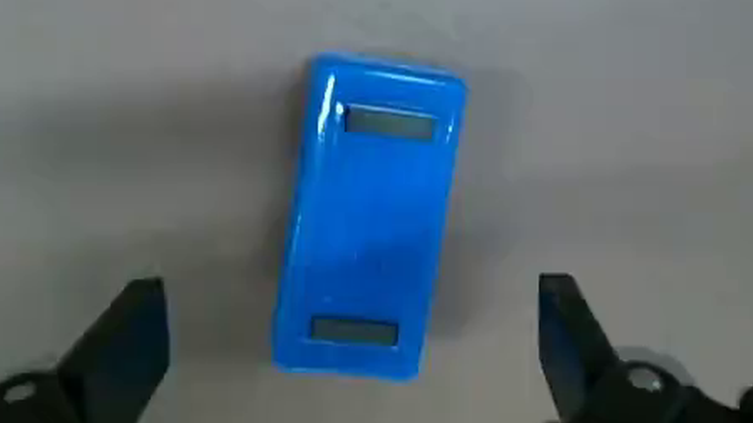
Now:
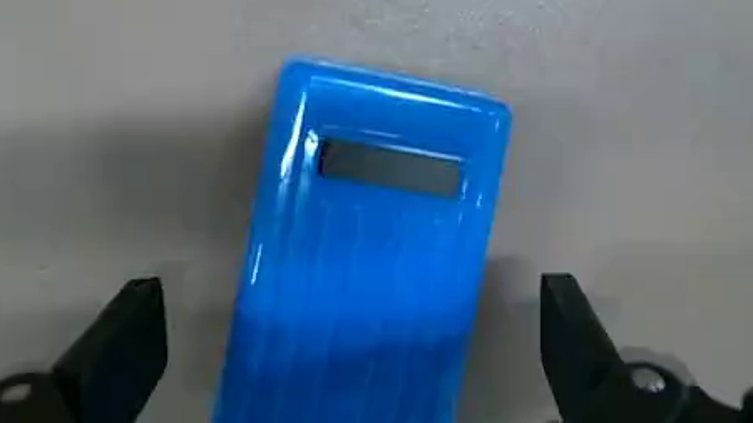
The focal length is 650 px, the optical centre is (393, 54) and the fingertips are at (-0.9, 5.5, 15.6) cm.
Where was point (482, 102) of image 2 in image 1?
[447, 79]
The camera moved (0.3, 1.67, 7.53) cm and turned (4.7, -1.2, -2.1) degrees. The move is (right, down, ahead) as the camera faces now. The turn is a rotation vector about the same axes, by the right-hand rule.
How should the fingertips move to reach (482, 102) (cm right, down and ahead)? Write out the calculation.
Match in image 1: (447, 79)
Lens distortion: small
Without the rotation = (447, 79) rotated by (-4.7, 1.2, 2.1) degrees = (459, 135)
Disparity in y = 135 - 102 = 33 px
Pixels from centre = 135 - 54 = 81 px
Depth = (focal length · move down - pixels from centre · move ahead) / disparity = (650 · 1.67 - 81 · 7.53) / 33 = (1085.5 - 609.93) / 33 = 475.57 / 33 = 14.4 cm
Right of the camera = (x - centre x) · depth / focal length = (482 - 393) · 14.4 / 650 = 2.0 cm
Down from the camera = (y - centre y) · depth / focal length = (102 - 54) · 14.4 / 650 = 1.1 cm
From the fingertips = (right, down, depth) - fingertips = (2.0, 1.1, 14.4) - (-0.9, 5.5, 15.6) = (2.9, -4.4, -1.2) cm
Between the fingers? no
